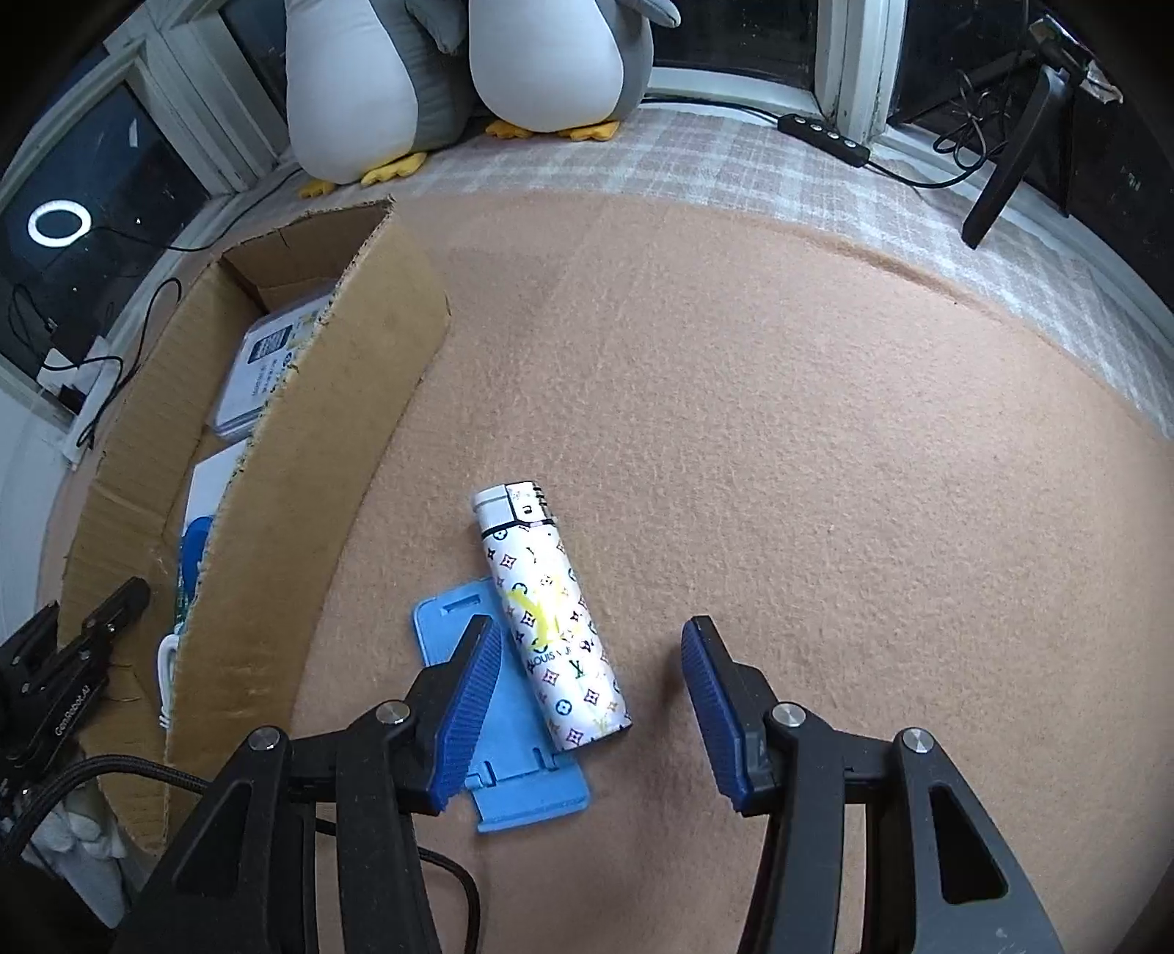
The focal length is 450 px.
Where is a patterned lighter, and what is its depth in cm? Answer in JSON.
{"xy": [556, 641], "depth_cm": 12.2}
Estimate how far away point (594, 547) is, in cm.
14.2
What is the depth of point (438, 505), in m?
0.156
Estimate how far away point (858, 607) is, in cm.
12.2
